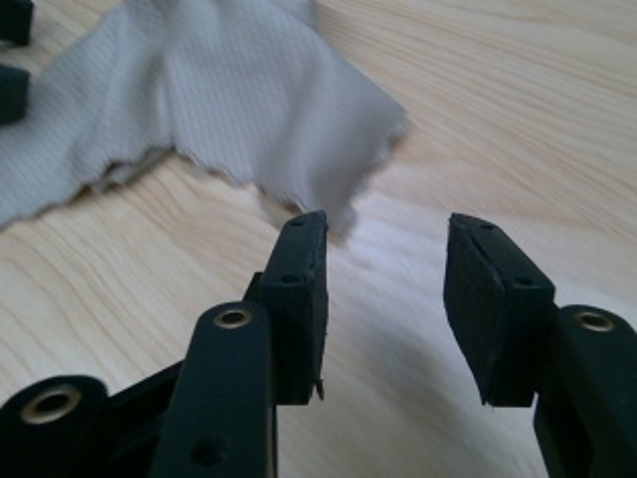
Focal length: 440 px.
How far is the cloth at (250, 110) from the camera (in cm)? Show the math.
True size ≈ 15.4 cm
Edge pixels: (26, 112), (401, 109)
Size in pixels = sqrt((401 - 26)^2 + (112 - 109)^2) = 375 px
Distance = focal length * true size / size in pixels = 440 * 15.4 / 375 = 18.1 cm
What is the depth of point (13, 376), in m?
0.130
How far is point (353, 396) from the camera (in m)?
0.122
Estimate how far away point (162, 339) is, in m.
0.133
